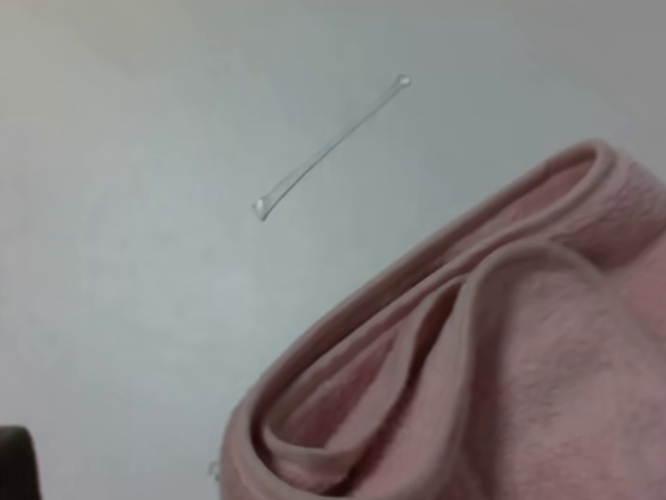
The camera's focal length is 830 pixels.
pixel of the thin stitched pink hem: (x=433, y=289)
the spot at pixel (x=0, y=487) camera depth: 0.097 meters
the spot at pixel (x=514, y=6) depth value: 0.352 meters
